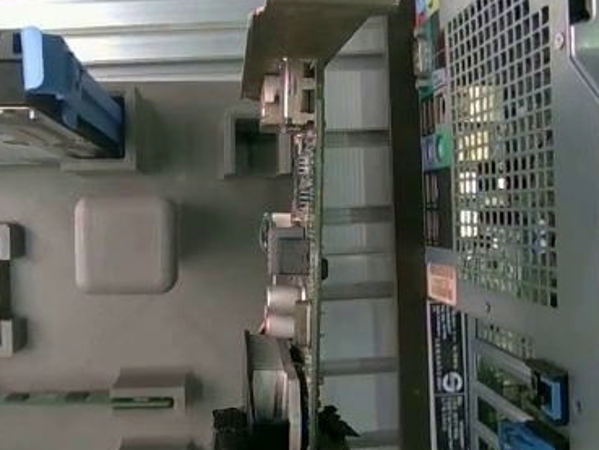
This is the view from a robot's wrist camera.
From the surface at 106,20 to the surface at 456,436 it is 0.277 m.
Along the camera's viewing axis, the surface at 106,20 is 0.322 m out.
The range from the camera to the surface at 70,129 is 0.205 m.
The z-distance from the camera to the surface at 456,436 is 0.327 m.
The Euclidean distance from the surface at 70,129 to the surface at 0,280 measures 0.136 m.
